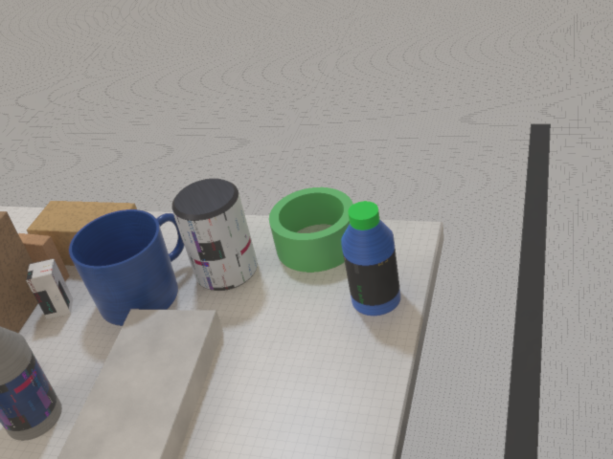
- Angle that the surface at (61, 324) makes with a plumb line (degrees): 90
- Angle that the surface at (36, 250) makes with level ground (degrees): 89
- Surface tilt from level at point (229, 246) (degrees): 90
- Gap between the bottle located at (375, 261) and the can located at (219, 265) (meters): 0.122
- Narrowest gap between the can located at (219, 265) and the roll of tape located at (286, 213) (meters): 0.025
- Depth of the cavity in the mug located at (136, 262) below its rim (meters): 0.082
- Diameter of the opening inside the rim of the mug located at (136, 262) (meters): 0.094
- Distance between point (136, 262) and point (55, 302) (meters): 0.135
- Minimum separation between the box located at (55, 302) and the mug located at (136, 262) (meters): 0.030
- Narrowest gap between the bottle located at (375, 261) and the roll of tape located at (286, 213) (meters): 0.045
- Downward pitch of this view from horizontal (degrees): 38
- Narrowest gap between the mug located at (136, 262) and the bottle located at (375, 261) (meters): 0.200
